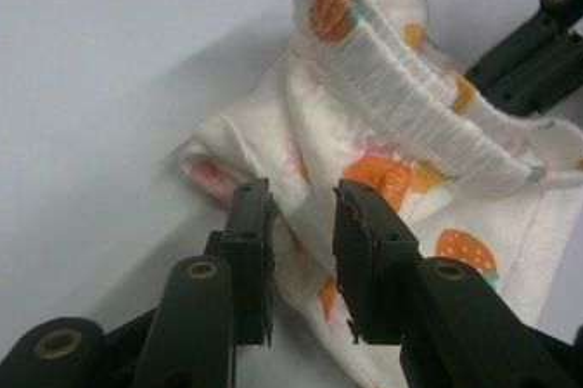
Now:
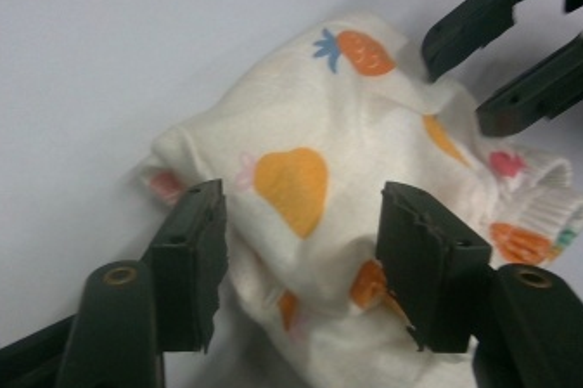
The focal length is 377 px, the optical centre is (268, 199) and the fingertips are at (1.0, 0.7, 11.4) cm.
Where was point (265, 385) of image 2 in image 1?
[309, 373]
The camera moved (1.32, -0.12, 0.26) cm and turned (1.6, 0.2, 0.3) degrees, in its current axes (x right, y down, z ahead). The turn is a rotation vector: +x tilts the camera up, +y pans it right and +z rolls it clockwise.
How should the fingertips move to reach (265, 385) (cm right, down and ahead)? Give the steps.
Same point in image 1: (309, 373)
Lens distortion: small
Without the rotation = (309, 373) rotated by (-1.6, -0.2, -0.3) degrees = (309, 386)
Parallax in x = 309 − 265 = 44 px
Pixels from centre = 309 − 268 = 41 px
Depth = (focal length × move right − pixels from centre × move ahead) ÷ parallax = (377 × 1.32 − 41 × 0.26) ÷ 44 = (497.64 − 10.66) ÷ 44 = 486.98 ÷ 44 = 11.1 cm
Right of the camera = (x − centre x) × depth ÷ focal length = (265 − 268) × 11.1 ÷ 377 = -0.1 cm
Down from the camera = (y − centre y) × depth ÷ focal length = (385 − 199) × 11.1 ÷ 377 = 5.5 cm
From the fingertips = (right, down, depth) − fingertips = (-0.1, 5.5, 11.1) − (1.0, 0.7, 11.4) = (-1.1, 4.8, -0.3) cm
Is that point where the fingertips would close? no
